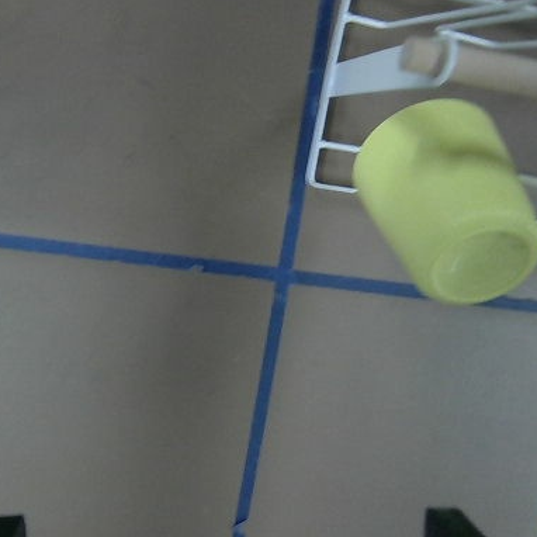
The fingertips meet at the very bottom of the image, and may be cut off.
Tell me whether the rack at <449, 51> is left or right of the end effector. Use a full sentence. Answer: Relative to the end effector, the rack at <449, 51> falls on the right.
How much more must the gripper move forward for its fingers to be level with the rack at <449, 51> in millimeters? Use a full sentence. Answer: In the pointing direction, the distance still to close between the jaws and the rack at <449, 51> is 107 millimetres.
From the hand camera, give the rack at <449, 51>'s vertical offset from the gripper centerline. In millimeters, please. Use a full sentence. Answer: Viewed through the wrist-mounted camera, the rack at <449, 51> is displaced vertically from the gripper's boresight by 139 millimetres up.
